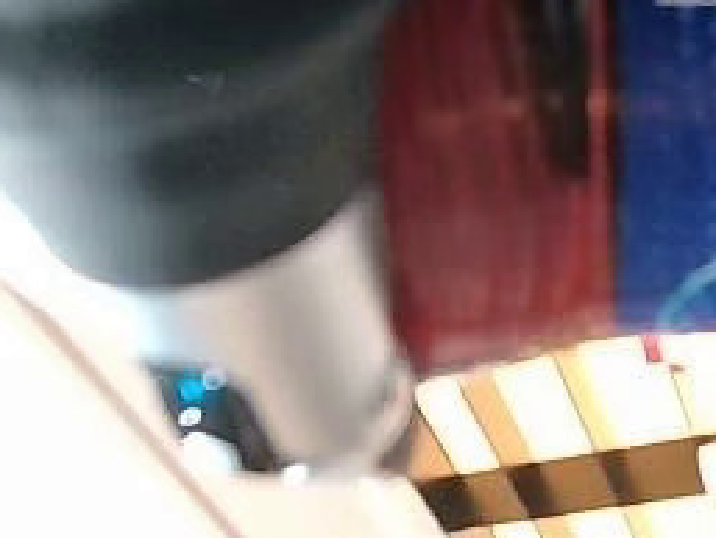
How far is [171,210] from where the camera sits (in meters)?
0.064

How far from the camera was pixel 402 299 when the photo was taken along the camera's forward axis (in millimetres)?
80

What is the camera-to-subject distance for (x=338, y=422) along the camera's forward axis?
90 millimetres

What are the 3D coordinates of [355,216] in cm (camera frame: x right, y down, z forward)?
(0.0, -0.4, 7.0)

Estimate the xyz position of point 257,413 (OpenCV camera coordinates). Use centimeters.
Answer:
(-0.9, 1.3, 8.8)

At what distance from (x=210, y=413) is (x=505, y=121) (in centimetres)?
4.1

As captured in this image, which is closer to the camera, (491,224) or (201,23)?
(201,23)

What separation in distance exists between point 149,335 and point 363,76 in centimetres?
3.0

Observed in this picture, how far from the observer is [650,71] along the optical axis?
0.225ft

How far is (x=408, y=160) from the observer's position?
2.87 inches

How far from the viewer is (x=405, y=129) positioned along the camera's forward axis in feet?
0.237

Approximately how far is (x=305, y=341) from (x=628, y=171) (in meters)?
0.032

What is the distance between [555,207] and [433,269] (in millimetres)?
12

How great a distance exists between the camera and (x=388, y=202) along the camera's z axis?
74 mm

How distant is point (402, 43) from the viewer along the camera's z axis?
0.235 ft

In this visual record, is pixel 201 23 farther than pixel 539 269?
No

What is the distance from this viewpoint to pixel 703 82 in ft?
0.225

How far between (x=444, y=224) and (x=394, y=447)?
0.035m

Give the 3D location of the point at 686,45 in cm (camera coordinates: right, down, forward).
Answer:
(2.7, -1.8, 6.8)
